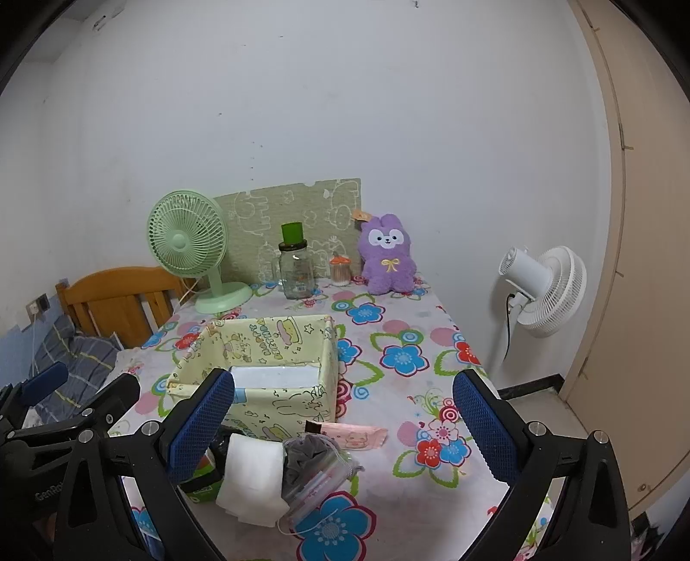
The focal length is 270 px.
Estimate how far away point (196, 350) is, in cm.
33.2
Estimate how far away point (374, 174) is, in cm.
67.7
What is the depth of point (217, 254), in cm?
56.8
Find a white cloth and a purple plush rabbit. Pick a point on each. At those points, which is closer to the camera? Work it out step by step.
White cloth: at (252, 483), depth ~ 19.1 cm
Purple plush rabbit: at (384, 242), depth ~ 65.5 cm
Depths: 19.1 < 65.5
Closer: white cloth
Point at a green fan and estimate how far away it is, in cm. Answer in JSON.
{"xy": [188, 234], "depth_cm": 50.9}
